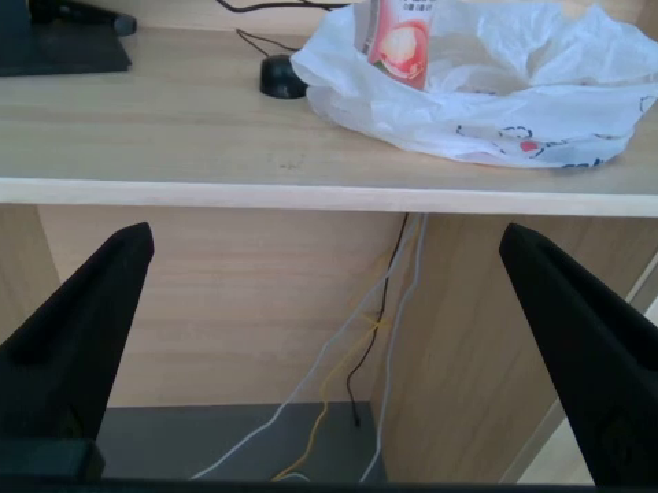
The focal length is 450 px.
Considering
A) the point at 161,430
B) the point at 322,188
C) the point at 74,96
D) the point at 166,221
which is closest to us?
the point at 322,188

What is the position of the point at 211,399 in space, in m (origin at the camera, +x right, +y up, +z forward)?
(-0.310, -0.410, 1.176)

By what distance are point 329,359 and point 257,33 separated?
74.6 cm

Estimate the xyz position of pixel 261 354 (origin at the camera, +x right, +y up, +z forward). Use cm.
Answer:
(-16.3, -26.4, 108.4)

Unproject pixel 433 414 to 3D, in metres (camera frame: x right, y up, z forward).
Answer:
(0.194, -0.311, 0.837)

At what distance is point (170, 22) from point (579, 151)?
1.869 feet

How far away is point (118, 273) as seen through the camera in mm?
103

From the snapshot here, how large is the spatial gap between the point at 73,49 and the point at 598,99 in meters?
0.518

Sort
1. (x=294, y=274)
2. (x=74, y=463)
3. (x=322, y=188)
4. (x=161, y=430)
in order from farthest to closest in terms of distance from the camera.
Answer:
(x=161, y=430)
(x=294, y=274)
(x=322, y=188)
(x=74, y=463)

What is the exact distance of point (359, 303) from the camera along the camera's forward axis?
3.289ft

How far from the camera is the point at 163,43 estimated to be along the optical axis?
58.3cm

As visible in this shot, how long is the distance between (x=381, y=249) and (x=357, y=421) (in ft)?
1.677

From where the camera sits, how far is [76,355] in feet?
0.265

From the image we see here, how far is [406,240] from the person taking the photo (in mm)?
888

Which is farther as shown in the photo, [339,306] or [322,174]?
[339,306]

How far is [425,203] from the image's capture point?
313mm

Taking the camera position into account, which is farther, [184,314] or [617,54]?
[184,314]

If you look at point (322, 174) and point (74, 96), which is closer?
point (322, 174)

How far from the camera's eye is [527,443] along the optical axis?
58.3cm

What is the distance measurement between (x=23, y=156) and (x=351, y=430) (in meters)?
1.046

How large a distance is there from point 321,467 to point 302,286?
0.467 metres

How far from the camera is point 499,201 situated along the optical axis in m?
0.322

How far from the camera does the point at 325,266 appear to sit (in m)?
0.938
